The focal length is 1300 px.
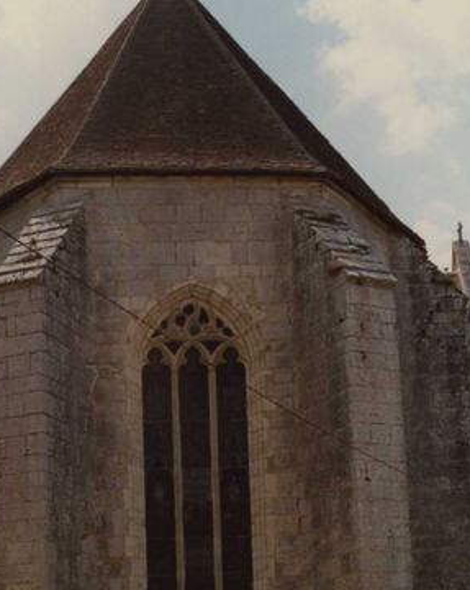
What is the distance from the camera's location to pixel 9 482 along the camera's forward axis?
14199 mm

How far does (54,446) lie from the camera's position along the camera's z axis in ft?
47.3

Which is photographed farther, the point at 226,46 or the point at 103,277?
the point at 226,46

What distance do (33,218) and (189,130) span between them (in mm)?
2429

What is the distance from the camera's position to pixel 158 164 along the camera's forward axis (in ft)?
53.8

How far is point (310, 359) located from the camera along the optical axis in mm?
15773

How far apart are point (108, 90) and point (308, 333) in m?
4.68

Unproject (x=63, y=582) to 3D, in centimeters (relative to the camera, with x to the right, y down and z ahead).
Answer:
(-190, 317, 1412)

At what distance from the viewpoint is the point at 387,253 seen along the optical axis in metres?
18.5

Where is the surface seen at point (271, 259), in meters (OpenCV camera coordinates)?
(0.45, -0.44, 16.42)

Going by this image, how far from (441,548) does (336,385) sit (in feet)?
10.7

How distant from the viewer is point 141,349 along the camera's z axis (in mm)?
15968

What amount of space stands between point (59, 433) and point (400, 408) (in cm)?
396

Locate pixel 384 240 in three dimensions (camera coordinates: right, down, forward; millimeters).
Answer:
(2102, -769, 18497)

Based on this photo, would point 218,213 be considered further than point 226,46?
No

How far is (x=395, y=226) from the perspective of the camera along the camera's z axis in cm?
1864

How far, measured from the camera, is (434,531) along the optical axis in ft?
55.8

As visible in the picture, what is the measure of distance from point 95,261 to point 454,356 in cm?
515

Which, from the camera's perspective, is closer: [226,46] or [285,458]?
[285,458]

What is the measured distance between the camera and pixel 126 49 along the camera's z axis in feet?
61.8

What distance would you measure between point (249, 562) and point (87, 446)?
2.42m
